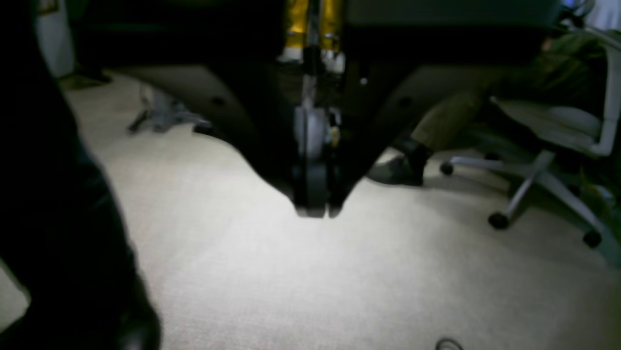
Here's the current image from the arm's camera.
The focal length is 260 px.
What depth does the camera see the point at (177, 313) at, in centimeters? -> 67.5 centimeters.
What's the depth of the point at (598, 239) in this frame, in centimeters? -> 101.6 centimeters.
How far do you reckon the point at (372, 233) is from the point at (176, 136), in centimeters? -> 115.2 centimeters.
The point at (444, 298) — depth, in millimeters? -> 787 millimeters.
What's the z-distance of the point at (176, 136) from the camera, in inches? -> 56.0 inches.
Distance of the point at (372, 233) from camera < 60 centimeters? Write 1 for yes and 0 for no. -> 0
